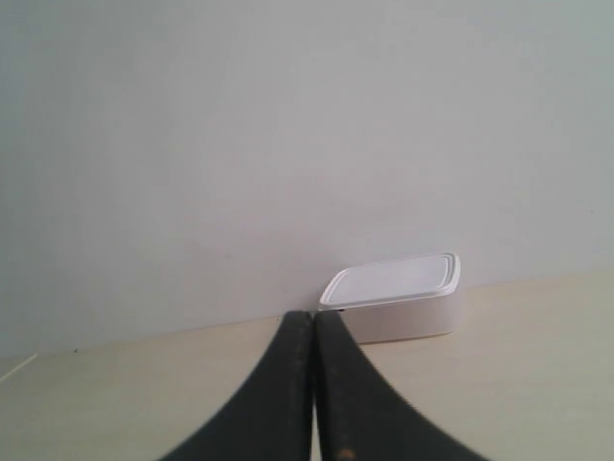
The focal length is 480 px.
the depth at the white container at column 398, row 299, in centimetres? around 63.1 centimetres
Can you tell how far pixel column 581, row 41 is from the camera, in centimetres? around 60.6 centimetres
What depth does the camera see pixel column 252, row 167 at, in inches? around 30.8 inches
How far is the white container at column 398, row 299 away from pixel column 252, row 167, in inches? around 12.5 inches
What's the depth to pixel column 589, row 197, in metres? around 0.666 metres
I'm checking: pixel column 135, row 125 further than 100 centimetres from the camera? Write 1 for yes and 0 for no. 0
